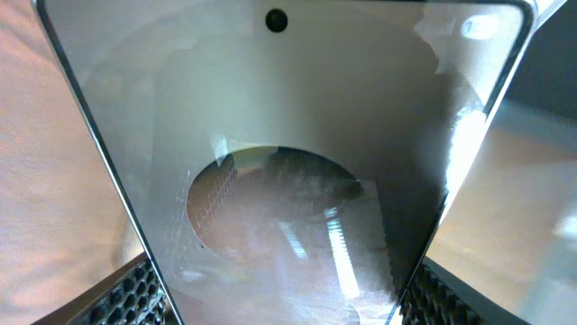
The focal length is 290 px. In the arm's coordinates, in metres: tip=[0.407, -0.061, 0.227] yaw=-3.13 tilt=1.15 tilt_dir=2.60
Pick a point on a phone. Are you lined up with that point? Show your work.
Phone: pixel (289, 116)
Spot straight below the gripper: (287, 266)
Error right in the image ≈ 0.016 m
Error up in the image ≈ 0.052 m
Image right, in the arm's axes = (cos(yaw), sin(yaw)) = (cos(-3.13), sin(-3.13)) = (-1.000, -0.012)
Image up, in the arm's axes = (-sin(yaw), cos(yaw)) = (0.012, -1.000)
Move = error right · image right + error up · image up = 0.016 · (-1.000, -0.012) + 0.052 · (0.012, -1.000) = (-0.015, -0.052) m
New position = tip + move = (0.407, -0.061) + (-0.015, -0.052) = (0.392, -0.113) m
Distance to move = √((-0.015)² + (-0.052)²) = 0.054 m
Lined up (within 0.02 m)? 0.054 ≥ 0.02, so no
